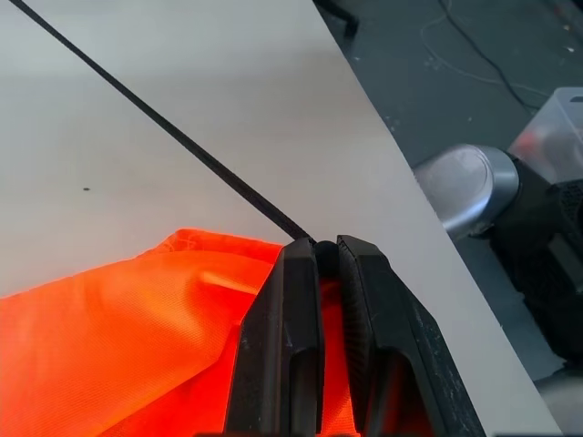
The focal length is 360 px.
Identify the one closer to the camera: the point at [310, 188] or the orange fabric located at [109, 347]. The orange fabric located at [109, 347] is closer to the camera.
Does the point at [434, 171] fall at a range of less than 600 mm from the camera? yes
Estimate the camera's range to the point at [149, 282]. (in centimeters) Depth: 11.8 cm.
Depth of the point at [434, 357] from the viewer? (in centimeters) 6.1 cm or so.
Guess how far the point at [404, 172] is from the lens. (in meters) Somewhere near 0.197 m.
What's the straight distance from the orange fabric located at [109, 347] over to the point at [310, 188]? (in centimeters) The distance is about 10.8 cm.
